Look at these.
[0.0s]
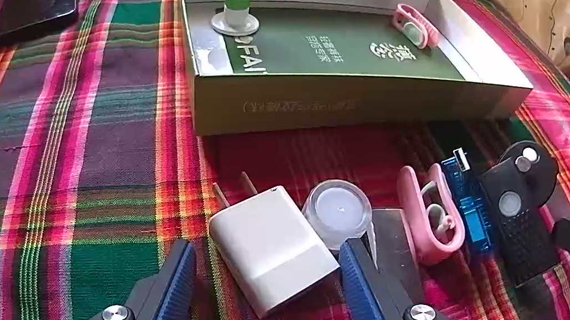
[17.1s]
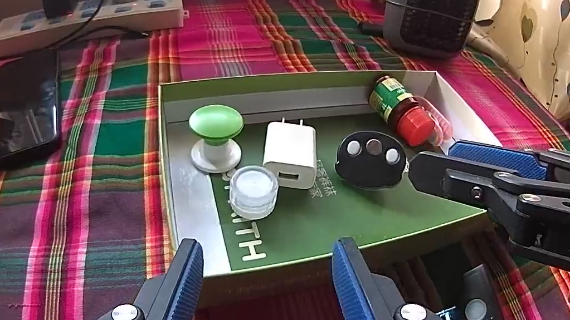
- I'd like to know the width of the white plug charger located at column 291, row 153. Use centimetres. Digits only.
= 3.3
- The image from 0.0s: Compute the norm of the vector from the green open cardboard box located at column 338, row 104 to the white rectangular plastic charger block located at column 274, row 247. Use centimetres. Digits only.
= 8.3
